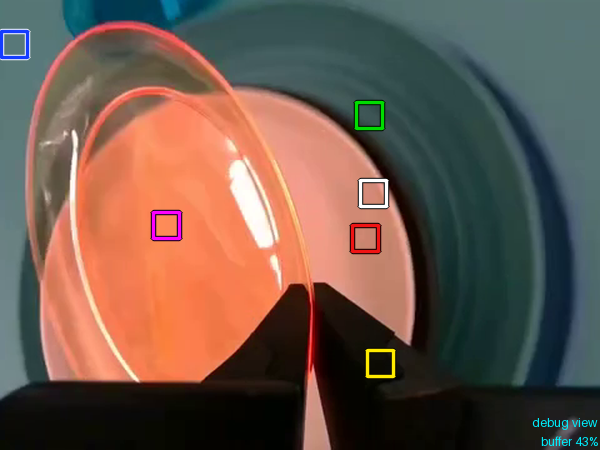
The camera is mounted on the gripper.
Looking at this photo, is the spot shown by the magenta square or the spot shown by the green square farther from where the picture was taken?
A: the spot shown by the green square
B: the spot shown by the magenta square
A

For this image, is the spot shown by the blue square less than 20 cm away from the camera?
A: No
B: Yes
A

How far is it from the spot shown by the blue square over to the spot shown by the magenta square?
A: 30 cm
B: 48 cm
A

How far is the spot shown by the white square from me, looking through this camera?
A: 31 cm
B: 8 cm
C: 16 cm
C

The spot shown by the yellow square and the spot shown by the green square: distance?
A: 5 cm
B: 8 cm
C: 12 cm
C

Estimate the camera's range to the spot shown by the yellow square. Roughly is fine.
7 cm

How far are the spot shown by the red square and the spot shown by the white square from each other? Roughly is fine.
2 cm

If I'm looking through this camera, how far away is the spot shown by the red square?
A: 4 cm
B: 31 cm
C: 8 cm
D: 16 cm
D

